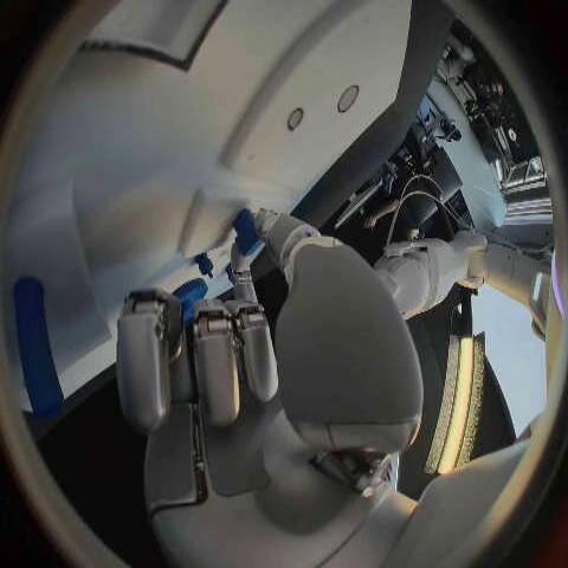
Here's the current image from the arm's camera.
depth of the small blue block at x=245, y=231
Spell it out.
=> one hundred twenty-three millimetres
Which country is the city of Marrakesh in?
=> Marrakesh is in Morocco.
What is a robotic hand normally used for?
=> It is used for gripping and moving objects.
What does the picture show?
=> A fisheye view from a robot's wrist shows its grey fingers near a light-coloured surface with several blue objects, with a cluttered room behind.
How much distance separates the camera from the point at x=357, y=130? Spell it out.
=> one hundred thirty-six millimetres
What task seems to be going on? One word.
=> Manipulation
